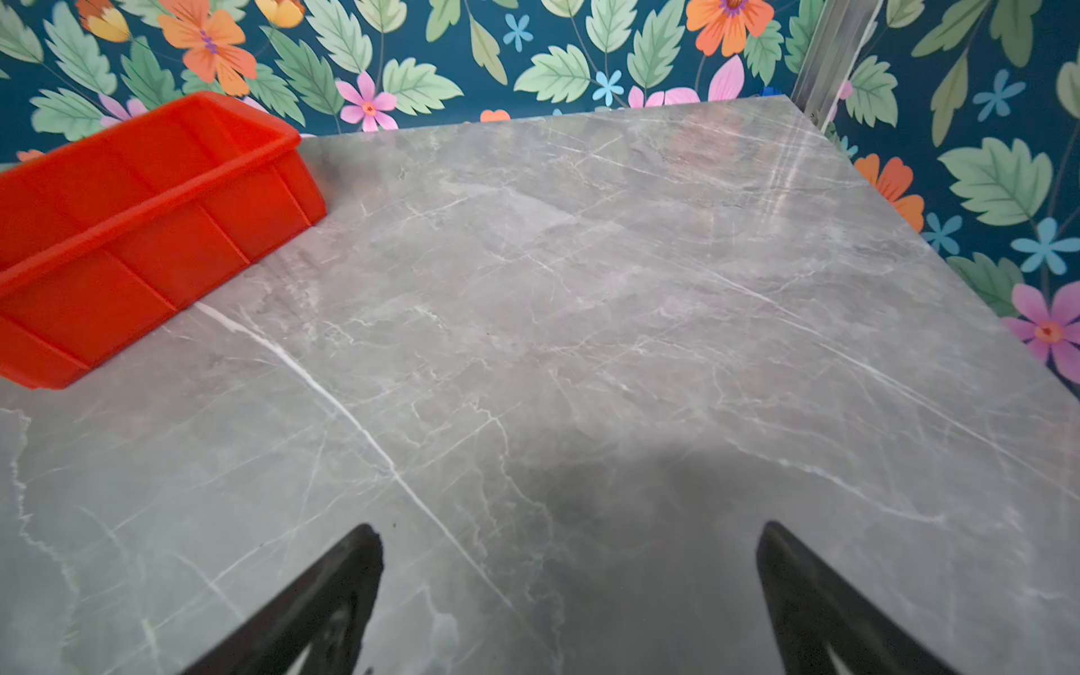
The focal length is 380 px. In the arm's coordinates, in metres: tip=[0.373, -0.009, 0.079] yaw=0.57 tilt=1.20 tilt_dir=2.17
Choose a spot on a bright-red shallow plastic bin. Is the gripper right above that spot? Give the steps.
Bright-red shallow plastic bin: at (144, 212)
Going straight down, the gripper lands at: (559, 597)
Error right in the picture: about -0.224 m
Error up in the picture: about 0.155 m
Picture right, in the arm's axes = (cos(yaw), sin(yaw)) = (cos(0.57), sin(0.57)) = (0.842, 0.540)
Picture up, in the arm's axes = (-sin(yaw), cos(yaw)) = (-0.540, 0.842)
Move = error right * picture right + error up * picture up = -0.224 * (0.842, 0.540) + 0.155 * (-0.540, 0.842) = (-0.272, 0.010) m
Goal = tip + move = (0.373, -0.009) + (-0.272, 0.010) = (0.101, 0.001) m
Length of the move = sqrt((-0.272)^2 + 0.010^2) = 0.272 m
Lined up (within 0.02 m)? 0.272 >= 0.02, so no
